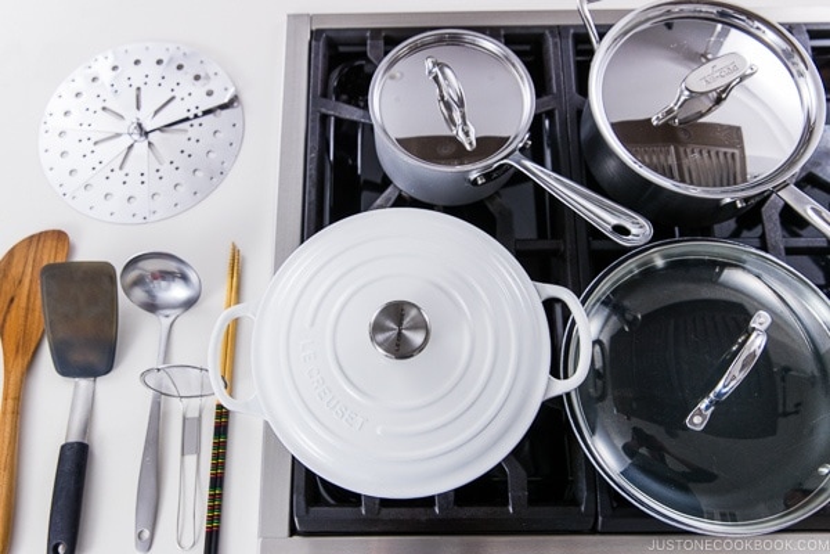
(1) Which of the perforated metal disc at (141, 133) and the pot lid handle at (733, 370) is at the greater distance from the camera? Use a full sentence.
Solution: Out of the perforated metal disc at (141, 133) and the pot lid handle at (733, 370), the one further from the camera is the perforated metal disc.
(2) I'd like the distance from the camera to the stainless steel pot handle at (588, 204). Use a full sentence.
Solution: The range from the camera to the stainless steel pot handle at (588, 204) is 33.1 inches.
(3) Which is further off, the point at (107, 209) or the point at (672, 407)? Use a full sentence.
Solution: Given the point at (107, 209) and the point at (672, 407), the farther one from the lens is the point at (107, 209).
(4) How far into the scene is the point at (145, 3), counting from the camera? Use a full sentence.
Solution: Measured from the camera, the point at (145, 3) is 44.4 inches away.
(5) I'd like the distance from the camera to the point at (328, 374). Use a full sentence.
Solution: The z-distance from the camera to the point at (328, 374) is 32.7 inches.
